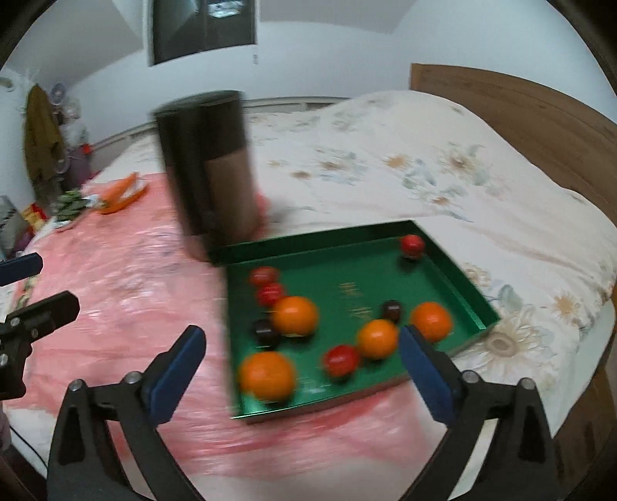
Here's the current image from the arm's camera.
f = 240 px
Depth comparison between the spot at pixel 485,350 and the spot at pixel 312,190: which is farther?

the spot at pixel 312,190

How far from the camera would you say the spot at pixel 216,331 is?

228 mm

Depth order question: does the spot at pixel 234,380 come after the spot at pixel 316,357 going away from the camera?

no

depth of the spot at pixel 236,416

146 mm

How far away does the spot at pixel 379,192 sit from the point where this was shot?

473 mm

